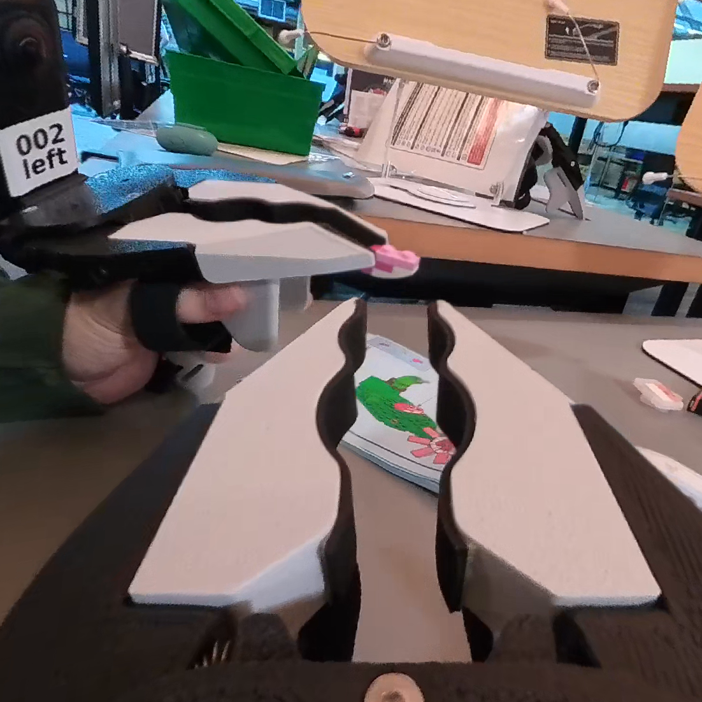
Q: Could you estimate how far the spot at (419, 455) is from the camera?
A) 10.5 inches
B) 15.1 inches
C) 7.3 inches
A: A
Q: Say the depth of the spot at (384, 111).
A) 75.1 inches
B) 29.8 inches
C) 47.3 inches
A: B
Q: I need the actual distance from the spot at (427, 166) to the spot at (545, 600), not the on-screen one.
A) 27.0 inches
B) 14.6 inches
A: A
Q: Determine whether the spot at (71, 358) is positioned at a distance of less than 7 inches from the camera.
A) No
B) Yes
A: A
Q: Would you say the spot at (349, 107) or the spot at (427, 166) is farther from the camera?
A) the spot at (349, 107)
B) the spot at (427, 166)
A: A
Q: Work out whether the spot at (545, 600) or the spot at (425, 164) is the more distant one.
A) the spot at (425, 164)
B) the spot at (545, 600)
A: A
